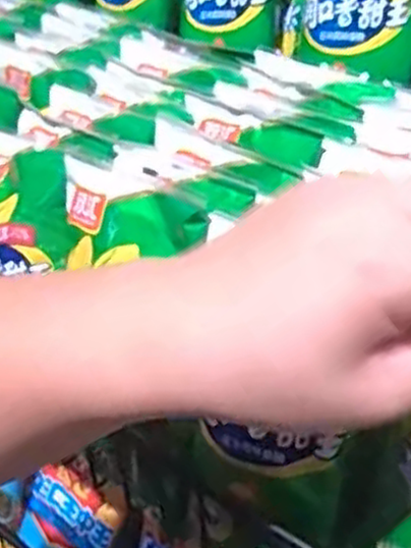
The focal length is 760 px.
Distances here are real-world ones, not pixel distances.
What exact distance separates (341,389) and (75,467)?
1.593ft

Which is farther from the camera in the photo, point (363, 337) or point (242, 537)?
point (242, 537)

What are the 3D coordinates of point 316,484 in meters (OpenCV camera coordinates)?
(0.054, 0.101, 0.368)

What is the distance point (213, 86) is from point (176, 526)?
281 millimetres

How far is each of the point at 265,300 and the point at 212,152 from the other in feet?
0.778

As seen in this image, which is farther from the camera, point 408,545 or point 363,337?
point 408,545

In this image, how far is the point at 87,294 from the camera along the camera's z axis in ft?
0.867

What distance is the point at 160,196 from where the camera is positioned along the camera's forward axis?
1.320ft

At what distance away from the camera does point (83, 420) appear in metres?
0.263

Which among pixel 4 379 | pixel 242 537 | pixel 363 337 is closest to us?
pixel 363 337

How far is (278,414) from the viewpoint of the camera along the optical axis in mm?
232

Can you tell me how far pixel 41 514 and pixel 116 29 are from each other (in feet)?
1.426

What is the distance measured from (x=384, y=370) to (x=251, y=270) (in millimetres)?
49

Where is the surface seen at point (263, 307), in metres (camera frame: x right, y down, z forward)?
(0.017, 0.010, 0.221)

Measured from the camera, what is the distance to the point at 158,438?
1.399ft

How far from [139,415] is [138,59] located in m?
0.370

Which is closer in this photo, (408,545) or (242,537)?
(408,545)

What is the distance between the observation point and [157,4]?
0.619 metres

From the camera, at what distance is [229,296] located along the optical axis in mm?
230

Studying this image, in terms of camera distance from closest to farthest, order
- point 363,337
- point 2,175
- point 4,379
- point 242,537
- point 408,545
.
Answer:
point 363,337, point 4,379, point 408,545, point 242,537, point 2,175

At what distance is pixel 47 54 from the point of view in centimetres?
57.6

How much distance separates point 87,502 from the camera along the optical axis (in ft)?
2.173

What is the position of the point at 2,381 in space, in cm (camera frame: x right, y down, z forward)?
(-7.2, 3.8, 26.8)
